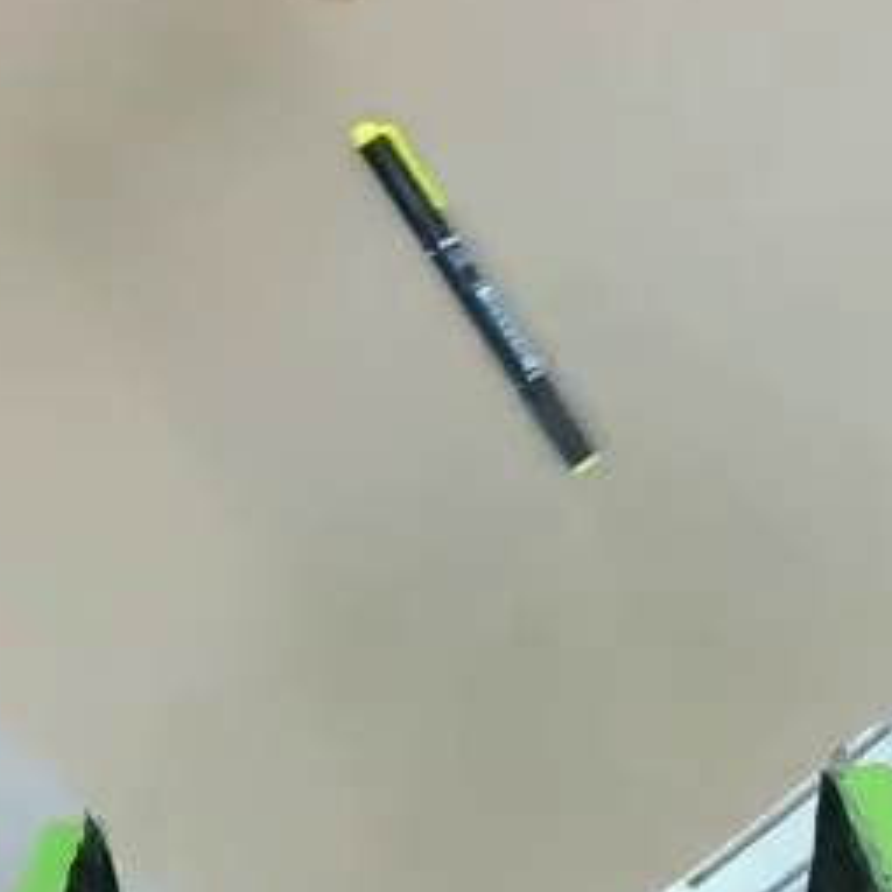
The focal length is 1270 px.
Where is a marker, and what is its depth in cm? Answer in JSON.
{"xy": [411, 187], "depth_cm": 40.6}
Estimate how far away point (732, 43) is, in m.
0.393
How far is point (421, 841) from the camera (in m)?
0.435
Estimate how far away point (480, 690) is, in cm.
42.7
